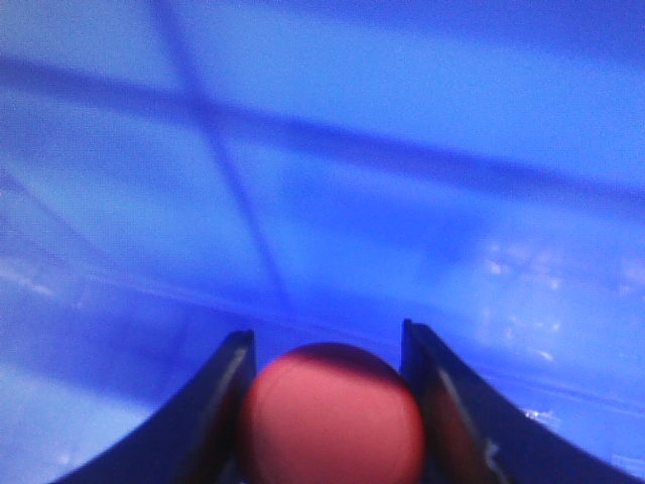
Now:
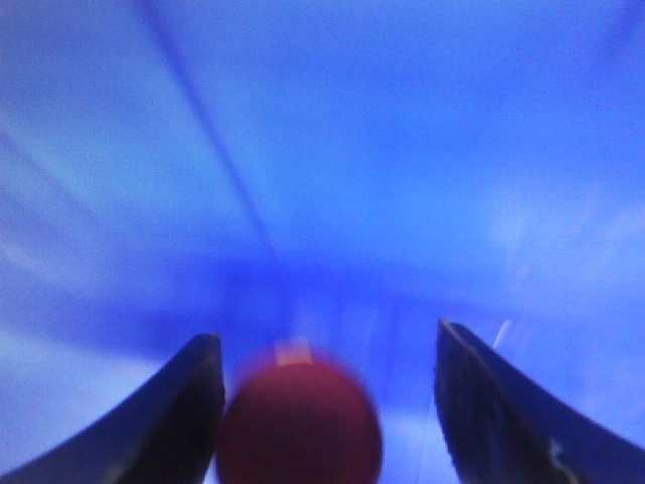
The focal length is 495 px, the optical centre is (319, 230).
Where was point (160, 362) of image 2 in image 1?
[141, 395]
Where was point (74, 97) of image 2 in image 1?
[32, 94]
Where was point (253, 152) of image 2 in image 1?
[265, 181]
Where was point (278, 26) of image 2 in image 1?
[320, 20]
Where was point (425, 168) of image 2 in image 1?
[494, 221]
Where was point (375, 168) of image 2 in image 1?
[425, 214]
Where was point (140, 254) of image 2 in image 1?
[126, 269]
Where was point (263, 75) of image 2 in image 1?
[289, 87]
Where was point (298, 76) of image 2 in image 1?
[340, 92]
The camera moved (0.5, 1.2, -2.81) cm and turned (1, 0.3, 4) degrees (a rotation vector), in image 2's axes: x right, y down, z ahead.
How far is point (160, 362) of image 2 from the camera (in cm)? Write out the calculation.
Same point in image 1: (141, 395)
Lens distortion: small
Without the rotation = (141, 395) rotated by (-1, -0.3, -4) degrees = (149, 417)
Disparity in y = 417 - 362 = 55 px
Pixels from centre = 417 - 230 = 187 px
Depth = (focal length × move down - pixels from centre × move ahead) / disparity = (495 × 1.2 - 187 × (-2.81)) / 55 = (594 - (-525.47)) / 55 = 1119.47 / 55 = 20.4 cm
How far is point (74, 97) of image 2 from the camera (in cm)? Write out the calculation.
Same point in image 1: (32, 94)
Lens distortion: small
Without the rotation = (32, 94) rotated by (-1, -0.3, -4) degrees = (21, 123)
Disparity in x = 21 - 74 = -53 px
Pixels from centre = 21 - 319 = -298 px
Depth = (focal length × move right - pixels from centre × move ahead) / disparity = (495 × 0.5 - (-298) × (-2.81)) / (-53) = (247.5 - 837.38) / (-53) = -589.88 / (-53) = 11.1 cm
